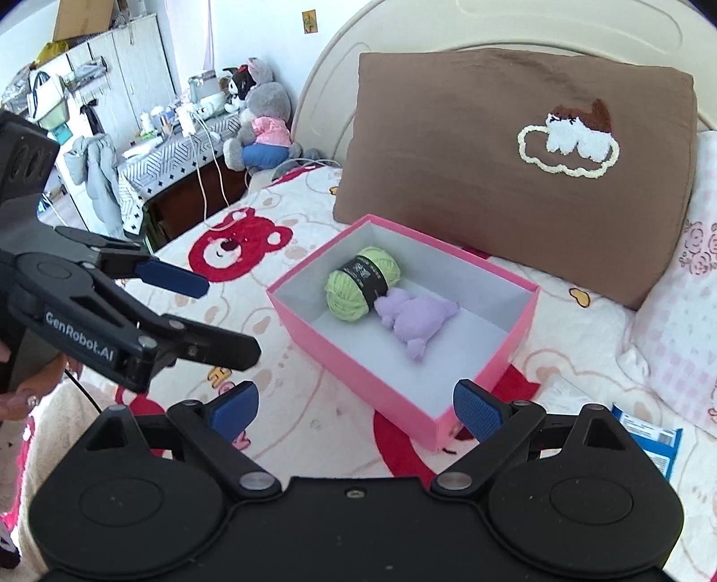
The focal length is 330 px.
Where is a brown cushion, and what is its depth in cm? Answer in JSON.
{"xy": [434, 162], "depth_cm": 48.6}
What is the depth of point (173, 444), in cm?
7.5
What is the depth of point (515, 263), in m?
0.499
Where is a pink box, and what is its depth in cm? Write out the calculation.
Pixel: (476, 342)
Opposite edges: (345, 382), (454, 246)
Span in the image = sqrt((454 - 345)**2 + (382 - 246)**2) = 174 px
Physical span ~ 21.9 cm
Depth = focal length * physical span / span in the image = 330 * 21.9 / 174 = 41.5 cm
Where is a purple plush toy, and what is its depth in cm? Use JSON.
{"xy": [414, 320], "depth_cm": 43.7}
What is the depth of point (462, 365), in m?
0.406
